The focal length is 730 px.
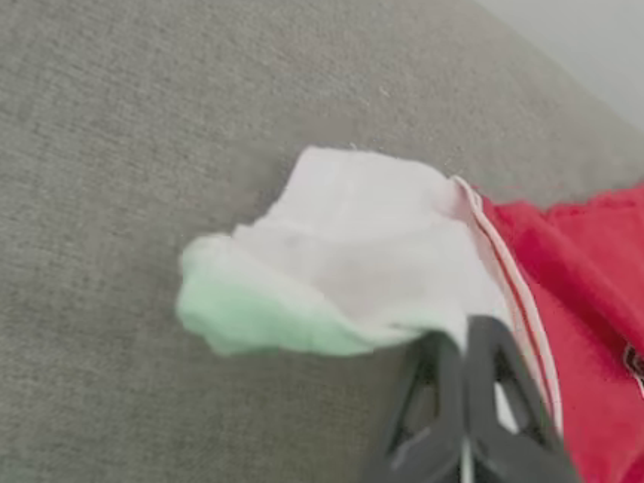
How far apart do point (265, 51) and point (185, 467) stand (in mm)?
135

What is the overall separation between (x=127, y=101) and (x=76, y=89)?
12 millimetres

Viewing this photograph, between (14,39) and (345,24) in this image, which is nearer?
(14,39)

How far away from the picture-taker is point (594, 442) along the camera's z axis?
0.712 ft

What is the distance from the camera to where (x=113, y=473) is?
0.156 m

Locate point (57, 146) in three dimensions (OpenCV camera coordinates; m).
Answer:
(-0.060, -0.022, 0.184)

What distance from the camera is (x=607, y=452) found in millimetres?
218

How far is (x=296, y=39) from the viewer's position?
0.841ft

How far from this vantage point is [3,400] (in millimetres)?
152

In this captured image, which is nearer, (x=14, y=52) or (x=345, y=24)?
(x=14, y=52)

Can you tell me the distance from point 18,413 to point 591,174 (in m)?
0.273

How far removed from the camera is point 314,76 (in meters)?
0.250

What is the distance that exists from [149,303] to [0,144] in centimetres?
4.7

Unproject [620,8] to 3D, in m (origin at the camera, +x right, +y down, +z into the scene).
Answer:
(0.265, -0.210, 0.620)

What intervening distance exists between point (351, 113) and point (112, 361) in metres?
0.121

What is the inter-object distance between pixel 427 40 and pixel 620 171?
0.439ft

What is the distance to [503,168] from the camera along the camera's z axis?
0.291 m

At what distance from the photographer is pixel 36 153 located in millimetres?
180

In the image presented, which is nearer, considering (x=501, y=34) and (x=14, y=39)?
(x=14, y=39)

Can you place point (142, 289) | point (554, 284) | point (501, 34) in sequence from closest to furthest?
point (142, 289)
point (554, 284)
point (501, 34)

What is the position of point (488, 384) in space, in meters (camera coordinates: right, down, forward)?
(0.020, 0.017, 0.087)

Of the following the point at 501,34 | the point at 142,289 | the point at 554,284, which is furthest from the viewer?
the point at 501,34

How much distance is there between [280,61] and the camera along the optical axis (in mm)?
245
